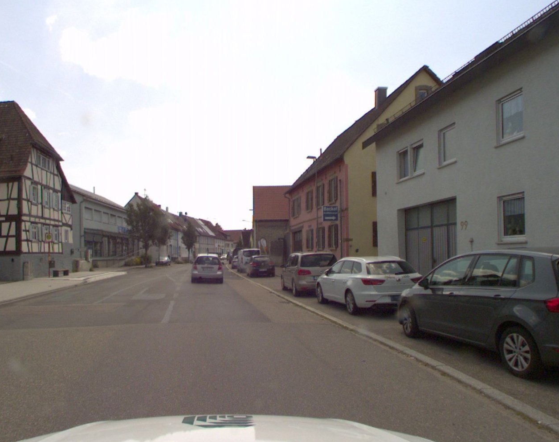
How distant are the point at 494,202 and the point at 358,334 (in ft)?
27.7

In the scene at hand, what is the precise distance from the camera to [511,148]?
45.9ft

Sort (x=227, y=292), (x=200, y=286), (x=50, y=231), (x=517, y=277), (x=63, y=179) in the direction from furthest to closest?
(x=63, y=179)
(x=50, y=231)
(x=200, y=286)
(x=227, y=292)
(x=517, y=277)

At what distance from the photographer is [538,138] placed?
42.6 feet

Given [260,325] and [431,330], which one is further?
[260,325]

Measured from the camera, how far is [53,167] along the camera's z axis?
101 feet

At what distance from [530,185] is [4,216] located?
2669 centimetres

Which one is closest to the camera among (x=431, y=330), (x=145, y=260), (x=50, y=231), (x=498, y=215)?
(x=431, y=330)

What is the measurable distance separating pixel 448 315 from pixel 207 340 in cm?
380

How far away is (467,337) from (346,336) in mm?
2173

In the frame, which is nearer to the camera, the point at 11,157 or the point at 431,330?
the point at 431,330

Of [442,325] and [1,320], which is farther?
[1,320]

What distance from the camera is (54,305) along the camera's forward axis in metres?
12.5

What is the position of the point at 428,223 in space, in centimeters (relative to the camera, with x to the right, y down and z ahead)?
(587, 19, 1887)

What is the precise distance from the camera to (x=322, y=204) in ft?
107

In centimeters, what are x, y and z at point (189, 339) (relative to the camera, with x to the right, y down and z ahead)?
(-162, 205, 729)

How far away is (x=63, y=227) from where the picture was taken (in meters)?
32.4

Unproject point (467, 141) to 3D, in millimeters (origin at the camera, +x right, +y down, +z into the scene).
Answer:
(6103, -2591, 15971)

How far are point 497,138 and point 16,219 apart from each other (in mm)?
25172

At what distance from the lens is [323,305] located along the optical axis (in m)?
12.8

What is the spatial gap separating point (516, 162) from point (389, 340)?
849 cm

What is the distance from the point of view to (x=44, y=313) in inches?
430

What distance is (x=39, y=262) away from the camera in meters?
27.4
